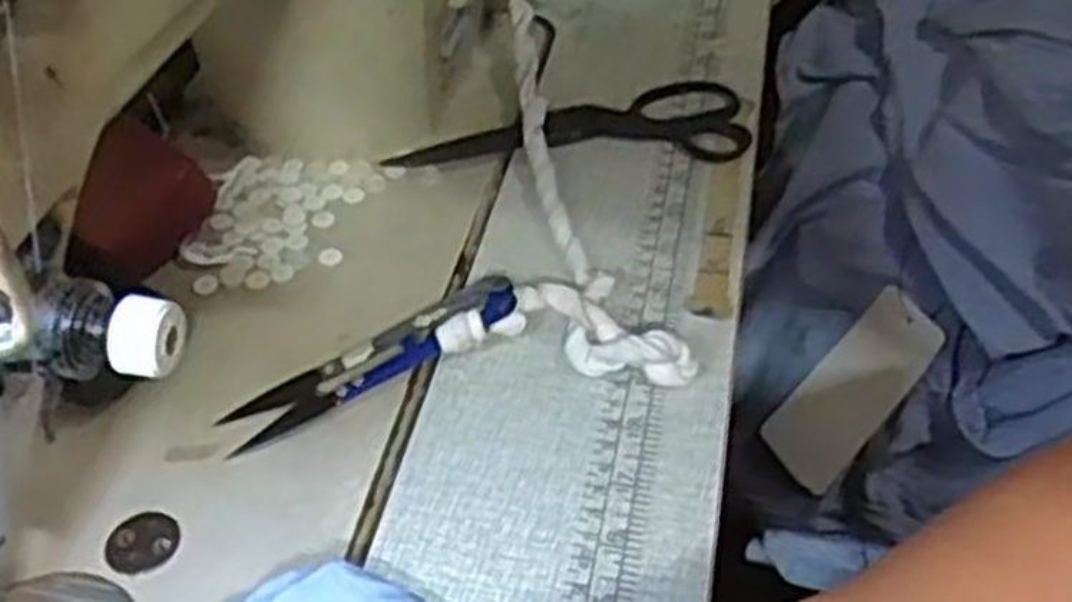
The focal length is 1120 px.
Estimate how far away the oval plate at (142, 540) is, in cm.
37.9
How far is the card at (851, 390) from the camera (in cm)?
62.7
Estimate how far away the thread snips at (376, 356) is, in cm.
42.2
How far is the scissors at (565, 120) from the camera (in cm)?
54.2
